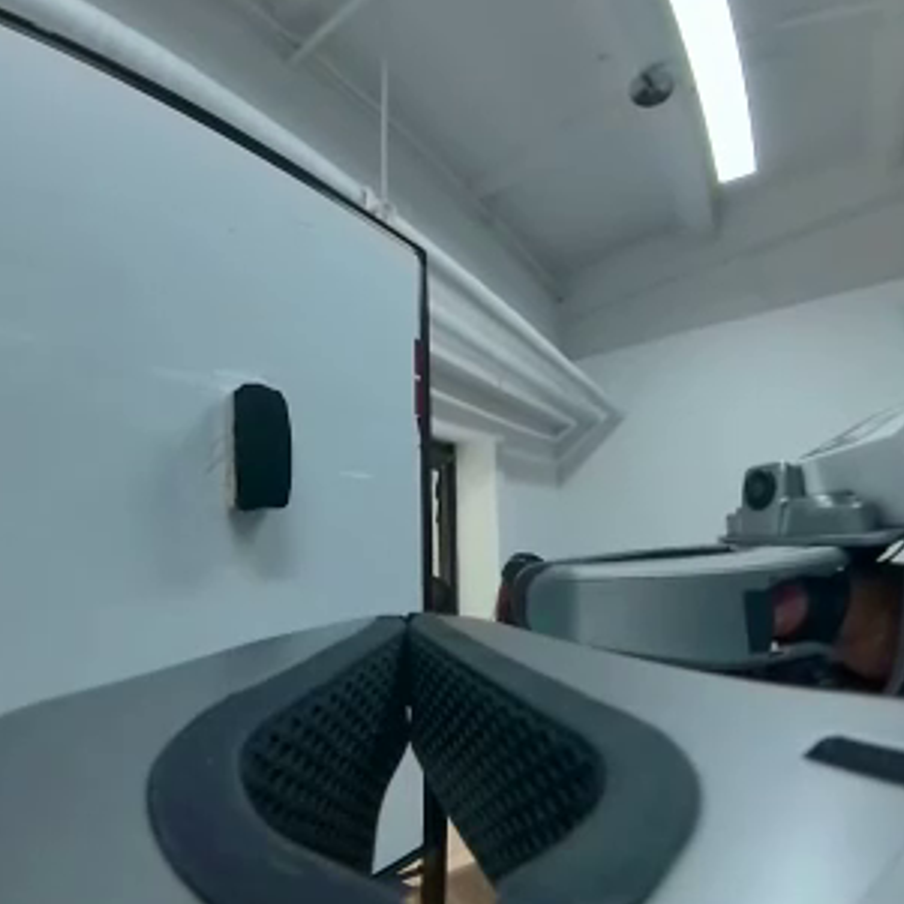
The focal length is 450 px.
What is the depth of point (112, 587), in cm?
31.6
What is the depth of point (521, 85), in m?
2.021
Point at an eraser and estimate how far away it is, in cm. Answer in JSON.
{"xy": [259, 442], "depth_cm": 40.9}
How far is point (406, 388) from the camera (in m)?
0.650
